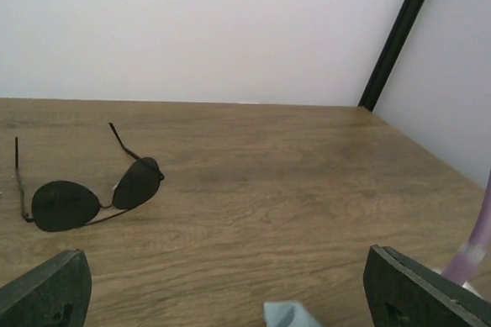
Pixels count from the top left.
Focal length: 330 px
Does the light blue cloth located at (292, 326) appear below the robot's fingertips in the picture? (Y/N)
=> Y
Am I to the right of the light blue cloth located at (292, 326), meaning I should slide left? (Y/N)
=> N
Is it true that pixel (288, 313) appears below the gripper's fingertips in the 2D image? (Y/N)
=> Y
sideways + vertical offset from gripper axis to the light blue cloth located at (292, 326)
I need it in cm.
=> right by 5.7 cm and down by 18.9 cm
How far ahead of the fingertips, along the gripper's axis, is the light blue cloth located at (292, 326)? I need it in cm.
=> 12.1 cm
